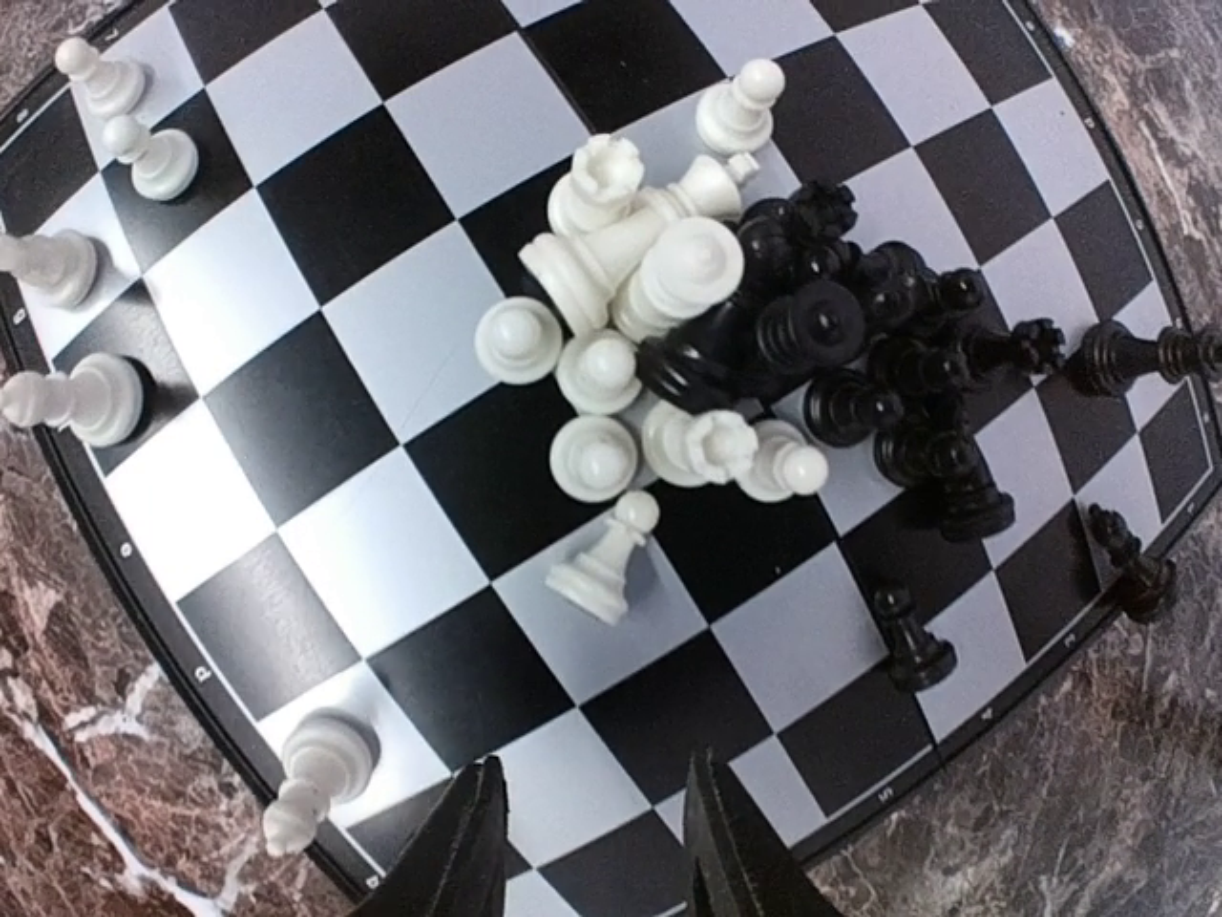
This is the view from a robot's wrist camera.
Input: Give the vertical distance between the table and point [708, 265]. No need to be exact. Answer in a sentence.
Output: Point [708, 265] is 6 cm above the table.
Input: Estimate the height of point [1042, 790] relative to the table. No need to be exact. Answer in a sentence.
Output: Relative to the table, the height of point [1042, 790] is 0 cm.
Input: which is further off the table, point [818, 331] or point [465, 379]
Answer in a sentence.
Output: Of point [818, 331] and point [465, 379], point [818, 331] is higher.
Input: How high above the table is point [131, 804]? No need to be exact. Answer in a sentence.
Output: Measured up from the table, point [131, 804] is at 0 cm.
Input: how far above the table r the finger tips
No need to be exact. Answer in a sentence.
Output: To bring its tips level with the table, the hand must descend 5 cm.
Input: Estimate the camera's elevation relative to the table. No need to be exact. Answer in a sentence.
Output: The camera is 14 cm above the table.
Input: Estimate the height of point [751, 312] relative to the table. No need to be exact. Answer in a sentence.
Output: Measured up from the table, point [751, 312] is at 4 cm.
